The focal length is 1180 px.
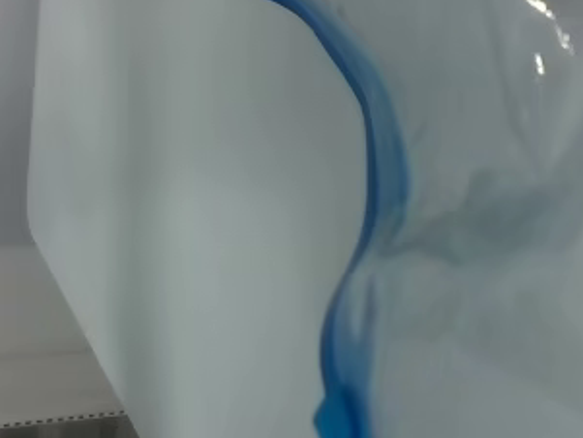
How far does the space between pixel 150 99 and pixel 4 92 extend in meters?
0.25

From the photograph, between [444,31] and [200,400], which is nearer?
[444,31]

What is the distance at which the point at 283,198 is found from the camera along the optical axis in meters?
0.44

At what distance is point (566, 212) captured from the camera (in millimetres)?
295

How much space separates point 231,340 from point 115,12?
0.19m

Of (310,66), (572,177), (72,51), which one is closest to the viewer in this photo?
(572,177)

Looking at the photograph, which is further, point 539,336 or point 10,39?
point 10,39

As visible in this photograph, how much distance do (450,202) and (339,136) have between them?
0.254 feet

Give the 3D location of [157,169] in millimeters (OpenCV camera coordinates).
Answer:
(-62, -23, 553)

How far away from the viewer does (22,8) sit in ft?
2.42

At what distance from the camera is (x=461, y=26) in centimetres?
33.0

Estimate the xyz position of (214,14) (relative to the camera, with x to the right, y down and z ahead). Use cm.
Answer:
(-3.1, -8.3, 48.2)

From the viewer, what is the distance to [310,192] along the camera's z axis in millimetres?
420

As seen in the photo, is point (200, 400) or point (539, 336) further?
point (200, 400)

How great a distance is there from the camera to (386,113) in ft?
1.17

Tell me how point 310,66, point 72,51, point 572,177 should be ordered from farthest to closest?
point 72,51 → point 310,66 → point 572,177

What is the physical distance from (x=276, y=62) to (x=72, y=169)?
0.876 ft

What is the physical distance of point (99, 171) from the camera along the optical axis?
0.63 m

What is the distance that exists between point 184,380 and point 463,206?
0.25m

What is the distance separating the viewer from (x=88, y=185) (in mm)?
651

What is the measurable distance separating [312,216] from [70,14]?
0.28 m

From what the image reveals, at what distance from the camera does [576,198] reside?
29.2cm

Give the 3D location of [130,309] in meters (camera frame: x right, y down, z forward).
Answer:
(-0.082, 0.046, 0.606)
